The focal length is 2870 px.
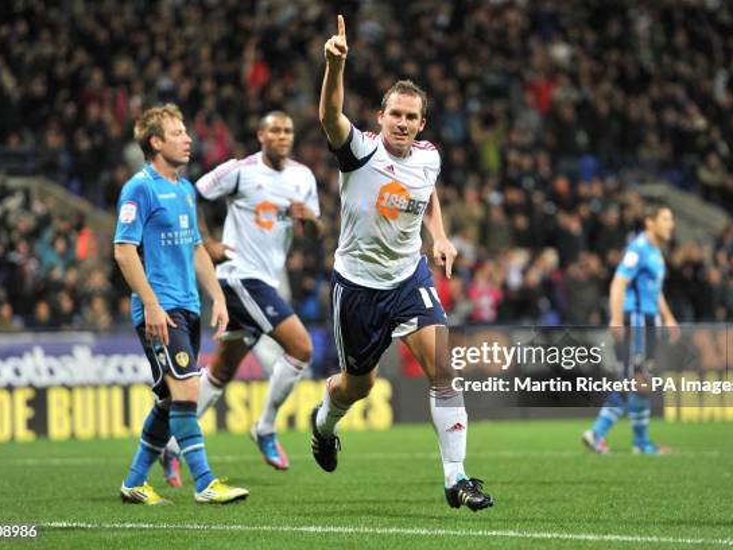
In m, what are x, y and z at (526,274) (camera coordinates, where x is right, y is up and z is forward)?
(2.59, 0.01, 46.54)

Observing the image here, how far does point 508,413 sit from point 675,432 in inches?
166

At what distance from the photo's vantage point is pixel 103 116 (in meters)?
47.2

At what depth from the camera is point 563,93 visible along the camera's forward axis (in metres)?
56.9

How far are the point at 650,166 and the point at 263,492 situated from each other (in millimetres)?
37154

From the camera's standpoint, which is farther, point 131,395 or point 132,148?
point 132,148

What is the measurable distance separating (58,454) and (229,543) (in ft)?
49.9

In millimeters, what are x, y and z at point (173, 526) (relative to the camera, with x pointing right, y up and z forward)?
(-1130, -1469, 16779)

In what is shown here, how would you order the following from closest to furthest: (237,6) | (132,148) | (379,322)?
1. (379,322)
2. (132,148)
3. (237,6)

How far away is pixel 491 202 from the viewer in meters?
49.8

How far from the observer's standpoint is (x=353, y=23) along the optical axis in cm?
5781

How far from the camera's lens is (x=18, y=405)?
36679 millimetres

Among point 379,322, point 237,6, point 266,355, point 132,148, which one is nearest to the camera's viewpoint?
point 379,322

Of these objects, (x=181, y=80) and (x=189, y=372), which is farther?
(x=181, y=80)

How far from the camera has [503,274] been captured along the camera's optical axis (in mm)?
46754

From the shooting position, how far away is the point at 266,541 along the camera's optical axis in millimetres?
15335

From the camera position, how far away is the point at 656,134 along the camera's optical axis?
5773 cm

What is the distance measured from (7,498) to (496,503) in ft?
12.6

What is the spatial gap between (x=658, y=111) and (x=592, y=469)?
34.3 meters

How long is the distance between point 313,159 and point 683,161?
1171cm

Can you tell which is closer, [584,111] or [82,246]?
[82,246]

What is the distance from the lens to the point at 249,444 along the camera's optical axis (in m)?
32.9

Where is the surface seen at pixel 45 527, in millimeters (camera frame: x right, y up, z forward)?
(-1893, -1488, 16903)
